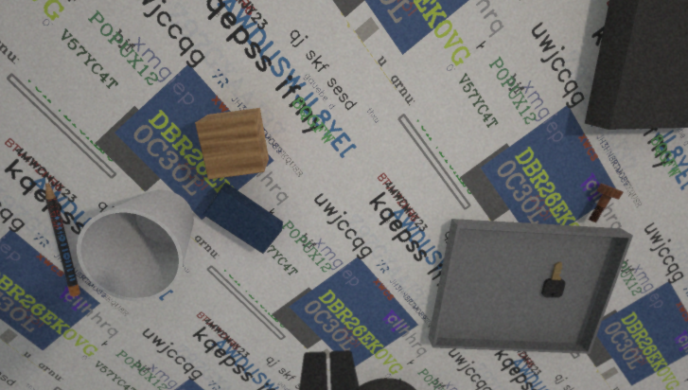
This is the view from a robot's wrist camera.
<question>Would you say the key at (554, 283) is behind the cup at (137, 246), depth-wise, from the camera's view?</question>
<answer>yes</answer>
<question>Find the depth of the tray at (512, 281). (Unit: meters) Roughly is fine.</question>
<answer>0.43 m</answer>
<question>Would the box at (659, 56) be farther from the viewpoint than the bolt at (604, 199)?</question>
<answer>no</answer>
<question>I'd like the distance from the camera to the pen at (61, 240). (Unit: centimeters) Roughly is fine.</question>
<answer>37 cm</answer>
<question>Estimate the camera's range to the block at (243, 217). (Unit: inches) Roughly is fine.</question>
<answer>14 in</answer>
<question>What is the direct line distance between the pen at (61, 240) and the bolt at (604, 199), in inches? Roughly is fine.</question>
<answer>20 in</answer>
